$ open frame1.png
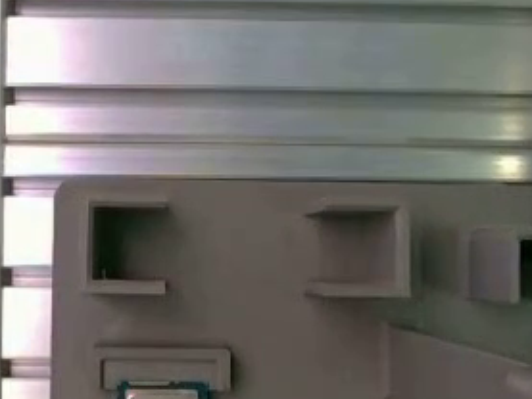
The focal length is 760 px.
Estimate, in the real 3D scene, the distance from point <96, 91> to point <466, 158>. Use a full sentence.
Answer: Taking depth into account, point <96, 91> and point <466, 158> are 168 mm apart.
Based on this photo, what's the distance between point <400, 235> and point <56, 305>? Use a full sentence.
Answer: The direct distance between point <400, 235> and point <56, 305> works out to 145 mm.
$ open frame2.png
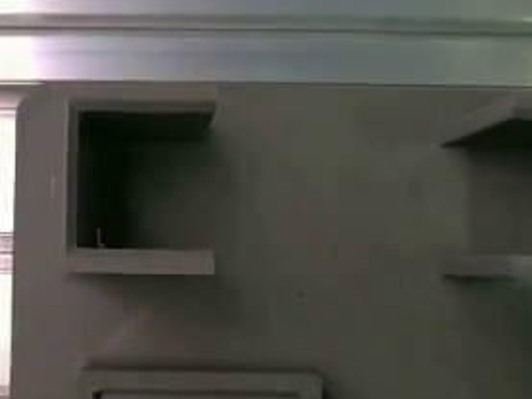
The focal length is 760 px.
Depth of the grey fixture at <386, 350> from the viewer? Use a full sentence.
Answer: The range from the camera to the grey fixture at <386, 350> is 200 mm.
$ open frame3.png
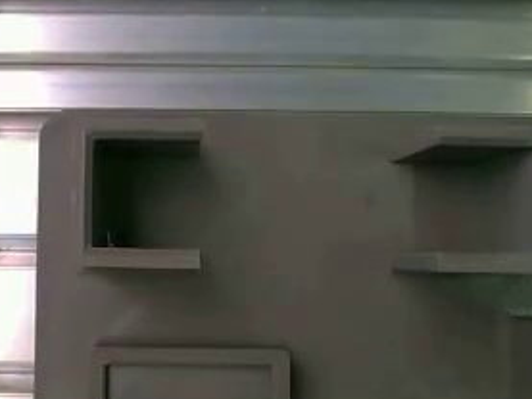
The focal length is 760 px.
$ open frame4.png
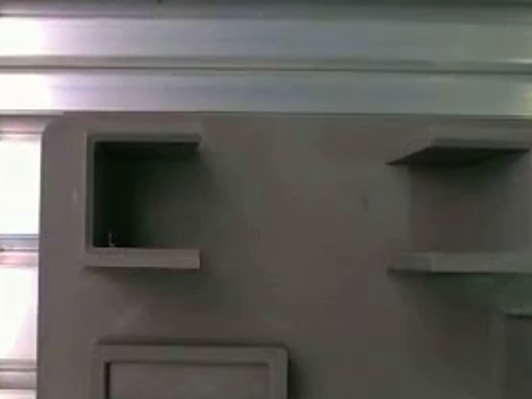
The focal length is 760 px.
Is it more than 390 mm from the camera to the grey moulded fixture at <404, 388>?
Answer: No
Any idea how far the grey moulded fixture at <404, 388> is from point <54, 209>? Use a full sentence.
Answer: distance from the grey moulded fixture at <404, 388> to point <54, 209> is roughly 124 mm
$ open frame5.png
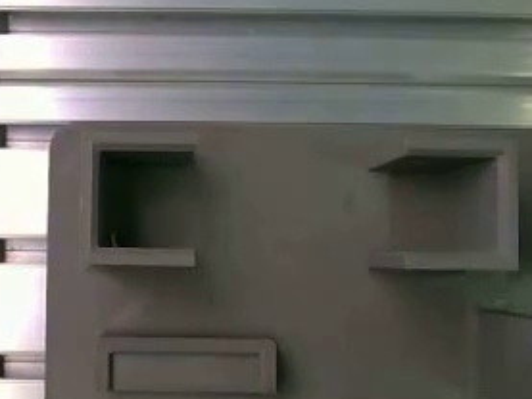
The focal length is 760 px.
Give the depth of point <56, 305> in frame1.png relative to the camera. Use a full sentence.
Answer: The range from the camera to point <56, 305> in frame1.png is 319 mm.
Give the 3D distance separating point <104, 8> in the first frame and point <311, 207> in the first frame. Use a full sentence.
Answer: Taking depth into account, point <104, 8> in the first frame and point <311, 207> in the first frame are 129 mm apart.
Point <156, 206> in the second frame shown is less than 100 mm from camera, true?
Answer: No
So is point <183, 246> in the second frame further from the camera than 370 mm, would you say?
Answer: No
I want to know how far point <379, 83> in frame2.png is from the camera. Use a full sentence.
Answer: The range from the camera to point <379, 83> in frame2.png is 210 mm.
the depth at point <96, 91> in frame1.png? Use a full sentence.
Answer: Seen from the camera, point <96, 91> in frame1.png lies at a depth of 335 mm.
